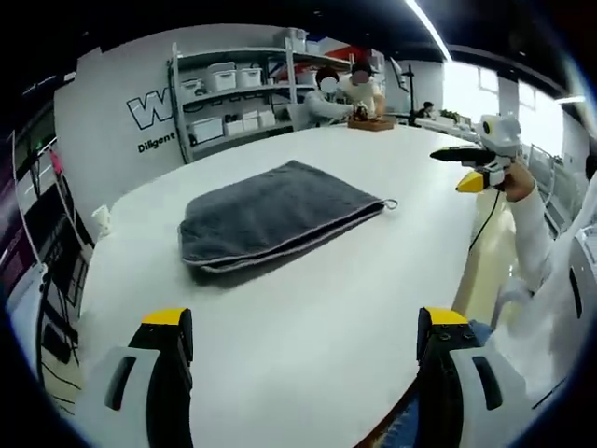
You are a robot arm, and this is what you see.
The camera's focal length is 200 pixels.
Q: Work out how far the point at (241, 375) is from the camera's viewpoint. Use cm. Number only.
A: 14.8
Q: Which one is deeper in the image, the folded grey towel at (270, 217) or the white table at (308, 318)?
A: folded grey towel
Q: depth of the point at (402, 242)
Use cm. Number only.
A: 28.9
